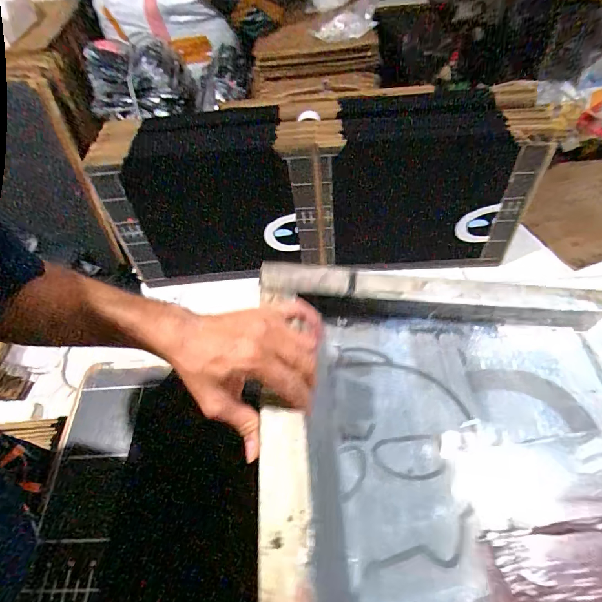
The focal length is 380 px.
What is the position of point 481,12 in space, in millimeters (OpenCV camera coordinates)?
(626, -1001, 1330)

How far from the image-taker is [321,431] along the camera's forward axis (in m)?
0.378

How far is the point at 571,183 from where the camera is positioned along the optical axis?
1.810 m

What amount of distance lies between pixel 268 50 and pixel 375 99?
0.414m

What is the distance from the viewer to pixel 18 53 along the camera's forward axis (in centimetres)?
123.2

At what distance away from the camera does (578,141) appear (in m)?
1.705

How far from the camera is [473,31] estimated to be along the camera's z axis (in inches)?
58.17

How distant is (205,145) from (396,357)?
51.70 inches

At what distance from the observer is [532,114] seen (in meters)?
1.117

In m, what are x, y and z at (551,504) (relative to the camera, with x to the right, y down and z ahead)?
(0.245, 0.199, 0.375)

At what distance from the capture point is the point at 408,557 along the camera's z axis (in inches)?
12.92

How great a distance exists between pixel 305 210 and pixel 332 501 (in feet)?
3.891

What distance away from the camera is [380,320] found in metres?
0.471

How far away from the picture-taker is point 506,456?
15.57 inches

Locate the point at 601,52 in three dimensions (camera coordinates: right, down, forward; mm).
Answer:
(1152, -954, 1473)

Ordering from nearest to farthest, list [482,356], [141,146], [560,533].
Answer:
[560,533], [482,356], [141,146]

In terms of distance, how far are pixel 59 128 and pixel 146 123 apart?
0.311 metres

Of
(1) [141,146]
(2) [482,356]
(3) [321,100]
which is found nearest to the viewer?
(2) [482,356]

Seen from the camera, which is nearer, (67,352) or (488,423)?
(488,423)

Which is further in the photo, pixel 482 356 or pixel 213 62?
pixel 213 62

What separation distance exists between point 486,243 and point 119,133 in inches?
57.16

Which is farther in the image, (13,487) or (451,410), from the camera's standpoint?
(13,487)

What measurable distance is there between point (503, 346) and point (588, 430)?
122 mm
